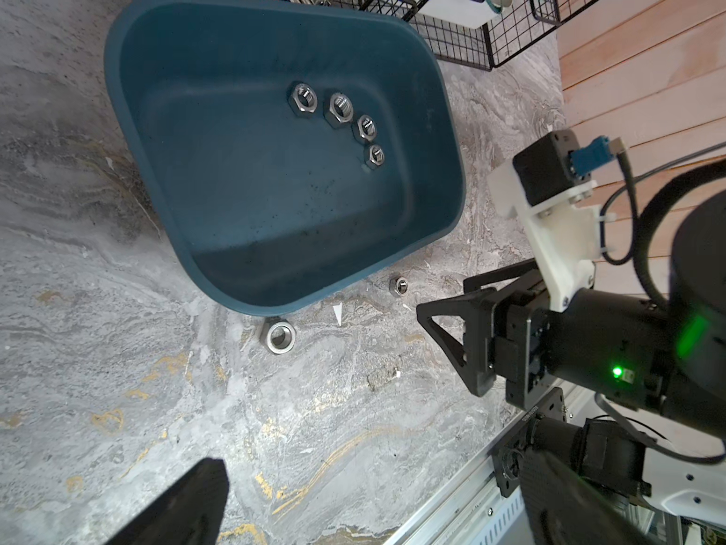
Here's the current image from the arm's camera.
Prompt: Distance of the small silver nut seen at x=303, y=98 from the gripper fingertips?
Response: about 10.2 inches

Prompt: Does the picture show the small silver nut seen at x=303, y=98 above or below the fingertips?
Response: above

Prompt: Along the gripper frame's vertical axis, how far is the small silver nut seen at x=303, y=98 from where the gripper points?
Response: up: 4.0 inches

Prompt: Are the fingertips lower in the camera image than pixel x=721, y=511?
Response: no

